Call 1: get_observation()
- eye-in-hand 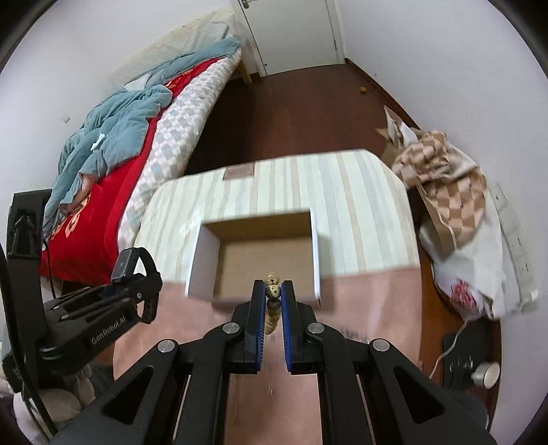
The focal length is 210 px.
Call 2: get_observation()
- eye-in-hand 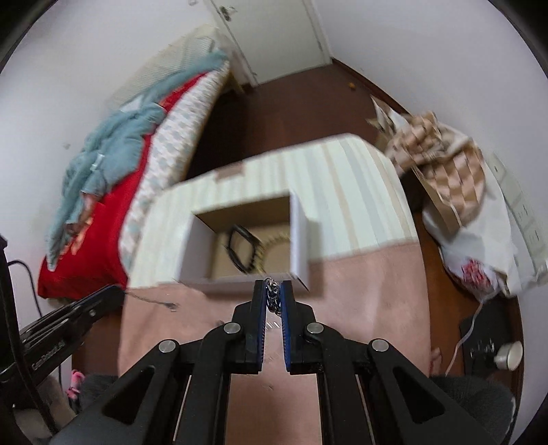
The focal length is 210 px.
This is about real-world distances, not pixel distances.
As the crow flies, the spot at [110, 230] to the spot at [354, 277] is 0.616 m.
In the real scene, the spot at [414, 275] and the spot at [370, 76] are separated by 1.595 m, point to point.
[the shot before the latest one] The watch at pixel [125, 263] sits 0.156 m from the camera.
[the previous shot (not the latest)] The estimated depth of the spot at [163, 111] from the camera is 0.754 m.
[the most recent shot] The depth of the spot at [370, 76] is 1.118 m.
